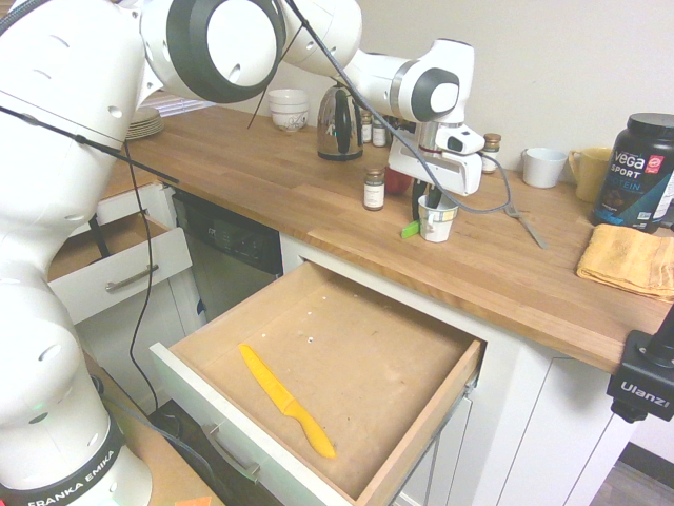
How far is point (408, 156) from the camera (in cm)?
82.7
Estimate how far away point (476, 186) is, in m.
0.757
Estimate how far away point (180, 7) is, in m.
0.329
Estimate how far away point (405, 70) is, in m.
0.649
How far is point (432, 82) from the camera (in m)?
0.632
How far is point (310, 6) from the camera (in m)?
0.436
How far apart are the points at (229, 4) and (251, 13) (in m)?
0.019
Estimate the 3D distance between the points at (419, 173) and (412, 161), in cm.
2.8
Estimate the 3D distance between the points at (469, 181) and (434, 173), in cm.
7.7
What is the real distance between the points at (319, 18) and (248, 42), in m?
0.144
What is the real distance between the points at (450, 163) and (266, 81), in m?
0.472
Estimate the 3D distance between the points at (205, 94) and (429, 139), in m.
0.480
